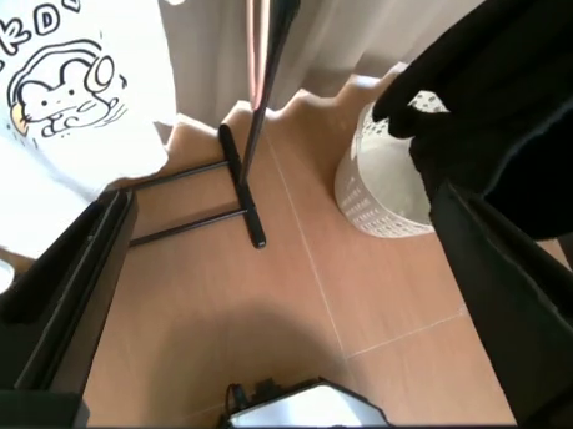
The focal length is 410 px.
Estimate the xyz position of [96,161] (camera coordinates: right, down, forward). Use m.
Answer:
(-0.343, -0.097, 0.711)

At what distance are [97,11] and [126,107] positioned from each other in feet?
0.577

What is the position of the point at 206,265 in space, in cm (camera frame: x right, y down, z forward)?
(-23.5, 14.8, 118.2)

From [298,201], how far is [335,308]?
34.2 centimetres

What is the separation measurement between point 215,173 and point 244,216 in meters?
0.159

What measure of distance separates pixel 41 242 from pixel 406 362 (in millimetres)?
1046

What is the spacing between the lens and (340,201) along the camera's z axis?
4.045 ft

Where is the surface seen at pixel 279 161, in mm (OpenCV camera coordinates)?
(-25, -169, 1293)

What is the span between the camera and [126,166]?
80.5 cm

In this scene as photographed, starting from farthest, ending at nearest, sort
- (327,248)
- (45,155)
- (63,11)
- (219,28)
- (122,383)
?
(327,248) → (122,383) → (219,28) → (45,155) → (63,11)

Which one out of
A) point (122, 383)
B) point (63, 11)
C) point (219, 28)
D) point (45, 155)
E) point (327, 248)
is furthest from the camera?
point (327, 248)

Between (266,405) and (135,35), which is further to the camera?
(266,405)

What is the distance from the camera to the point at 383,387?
119.3cm

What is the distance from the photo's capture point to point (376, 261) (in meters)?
1.274

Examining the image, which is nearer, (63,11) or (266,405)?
(63,11)

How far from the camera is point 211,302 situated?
3.812 feet

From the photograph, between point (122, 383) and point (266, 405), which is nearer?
point (266, 405)

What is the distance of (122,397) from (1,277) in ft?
2.495

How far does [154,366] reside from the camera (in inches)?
43.15

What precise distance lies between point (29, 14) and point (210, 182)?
2.858ft

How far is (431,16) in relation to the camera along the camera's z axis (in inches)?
43.37

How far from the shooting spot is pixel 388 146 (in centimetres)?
134.1

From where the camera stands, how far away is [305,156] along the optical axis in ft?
4.313
